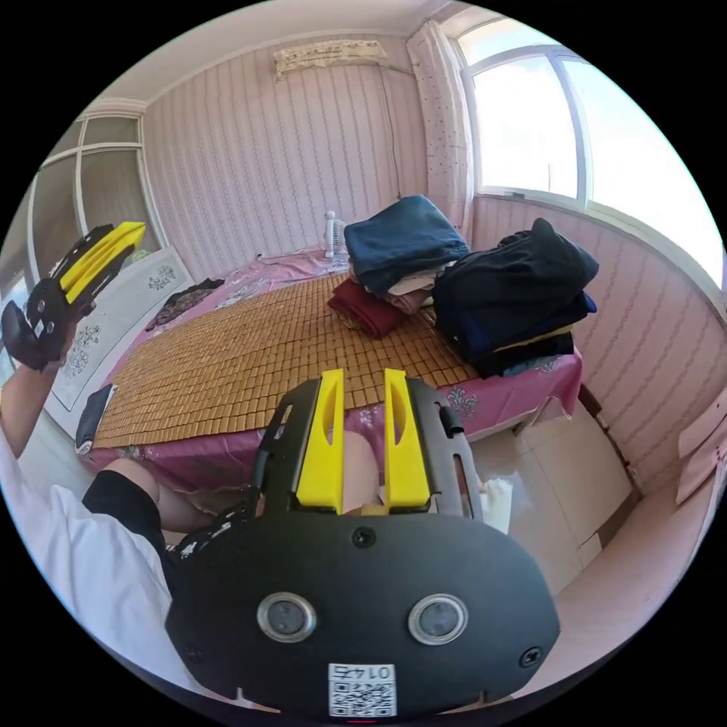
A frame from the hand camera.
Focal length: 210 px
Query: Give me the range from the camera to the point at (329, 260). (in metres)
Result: 1.883 m
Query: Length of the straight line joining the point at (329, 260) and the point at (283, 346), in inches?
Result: 53.8 in
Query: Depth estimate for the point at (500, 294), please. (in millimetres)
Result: 458 mm
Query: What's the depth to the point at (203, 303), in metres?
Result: 1.742 m
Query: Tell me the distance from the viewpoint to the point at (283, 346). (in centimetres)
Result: 89.9 cm
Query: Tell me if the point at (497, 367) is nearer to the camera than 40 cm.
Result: no
